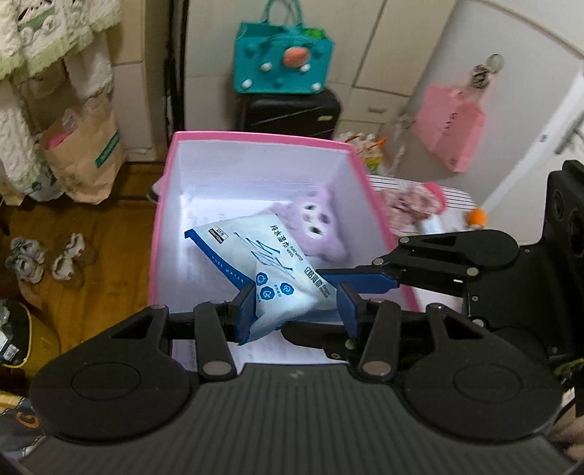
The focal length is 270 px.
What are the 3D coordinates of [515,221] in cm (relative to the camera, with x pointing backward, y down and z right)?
(-96.4, -1.6, 103.0)

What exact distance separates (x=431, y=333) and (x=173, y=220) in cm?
24.7

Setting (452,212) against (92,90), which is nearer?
(452,212)

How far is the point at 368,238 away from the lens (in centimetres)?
27.7

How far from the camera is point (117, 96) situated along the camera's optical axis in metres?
0.871

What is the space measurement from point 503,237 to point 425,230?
0.253 meters

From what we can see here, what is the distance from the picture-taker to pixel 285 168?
31.9 centimetres

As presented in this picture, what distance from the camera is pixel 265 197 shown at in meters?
0.352

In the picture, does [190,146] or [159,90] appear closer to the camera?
[190,146]

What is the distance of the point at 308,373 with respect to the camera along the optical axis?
2.26 inches

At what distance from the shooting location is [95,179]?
0.777 m

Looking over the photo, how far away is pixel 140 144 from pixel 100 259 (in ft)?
1.846

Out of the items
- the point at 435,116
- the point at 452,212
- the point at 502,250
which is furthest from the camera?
the point at 435,116

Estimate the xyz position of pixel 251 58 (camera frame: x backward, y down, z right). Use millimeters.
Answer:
(-676, -481, -125)

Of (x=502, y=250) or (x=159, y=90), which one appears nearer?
(x=502, y=250)

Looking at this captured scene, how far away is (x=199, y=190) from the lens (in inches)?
12.72

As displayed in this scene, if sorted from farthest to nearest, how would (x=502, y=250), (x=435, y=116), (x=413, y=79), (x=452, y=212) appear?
(x=413, y=79) → (x=435, y=116) → (x=452, y=212) → (x=502, y=250)

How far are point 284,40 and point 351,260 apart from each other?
0.666 meters

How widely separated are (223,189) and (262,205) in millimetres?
54

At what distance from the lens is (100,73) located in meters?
0.699

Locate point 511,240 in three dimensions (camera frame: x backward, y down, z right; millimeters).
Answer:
(-139, 10, 145)

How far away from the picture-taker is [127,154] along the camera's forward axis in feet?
3.682

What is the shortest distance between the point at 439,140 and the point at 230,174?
95.5 centimetres
